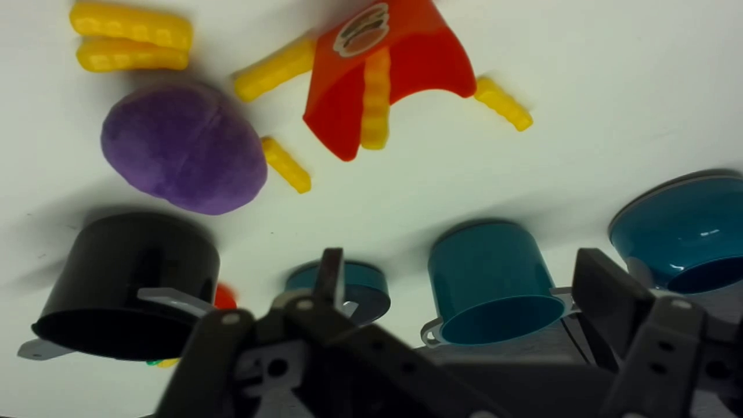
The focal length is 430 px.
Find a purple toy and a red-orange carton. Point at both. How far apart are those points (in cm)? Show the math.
Purple toy: pixel (186, 146), depth ≈ 22.4 cm
Red-orange carton: pixel (415, 64), depth ≈ 20.4 cm
Gap across the image ≈ 12.4 cm
Depth gap = 22.4 - 20.4 = 2.0 cm
Distance = √(gap across the image² + depth gap²) = √(12.4² + 2.0²) = 12.6 cm
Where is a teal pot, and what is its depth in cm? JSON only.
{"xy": [490, 267], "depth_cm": 37.4}
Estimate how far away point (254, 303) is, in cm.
49.1
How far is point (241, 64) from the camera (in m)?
0.246
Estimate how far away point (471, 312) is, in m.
0.457
